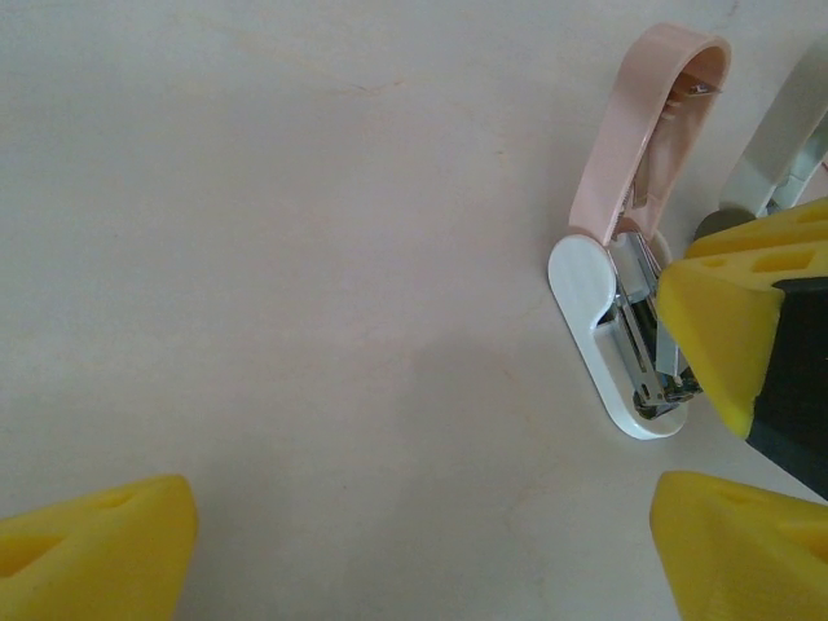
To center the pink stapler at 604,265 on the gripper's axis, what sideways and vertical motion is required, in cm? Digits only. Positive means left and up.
-5.2, 2.1

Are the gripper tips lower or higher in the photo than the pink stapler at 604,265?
lower

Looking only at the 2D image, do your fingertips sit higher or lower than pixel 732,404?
lower

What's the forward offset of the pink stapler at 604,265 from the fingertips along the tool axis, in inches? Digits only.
2.6

